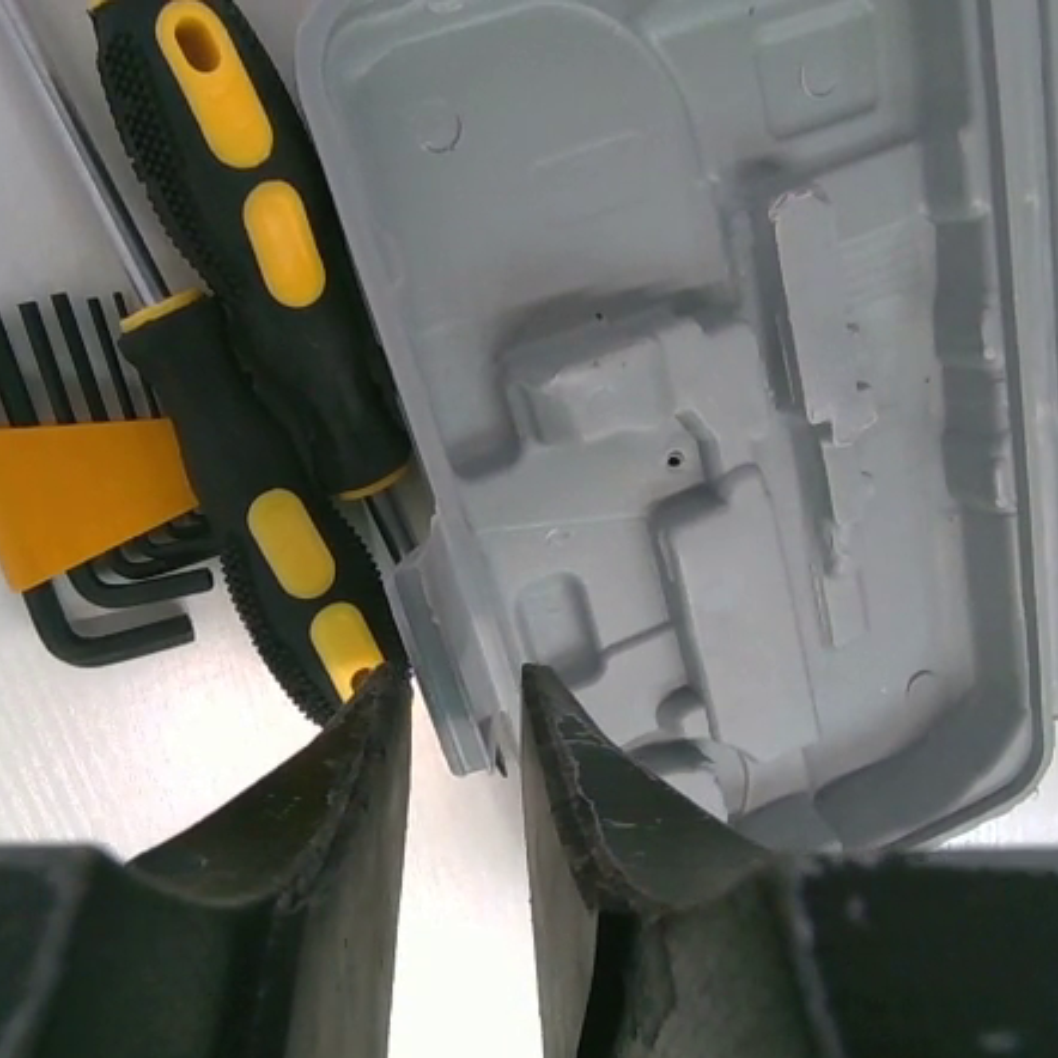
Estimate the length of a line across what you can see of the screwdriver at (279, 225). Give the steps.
Real size ≈ 2.3 cm
Opposite edges: (195, 268), (330, 201)
Size in pixels = √((330 − 195)² + (268 − 201)²) = 151 px
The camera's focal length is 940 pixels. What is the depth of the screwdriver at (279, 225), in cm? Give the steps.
Distance = focal length × real size ÷ size in pixels = 940 × 2.3 ÷ 151 = 14.3 cm
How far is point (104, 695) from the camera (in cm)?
17.8
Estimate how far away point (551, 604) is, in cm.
18.7
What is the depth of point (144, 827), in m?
0.189
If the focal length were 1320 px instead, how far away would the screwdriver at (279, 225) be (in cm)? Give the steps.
Distance = focal length × real size ÷ size in pixels = 1320 × 2.3 ÷ 151 = 20.1 cm
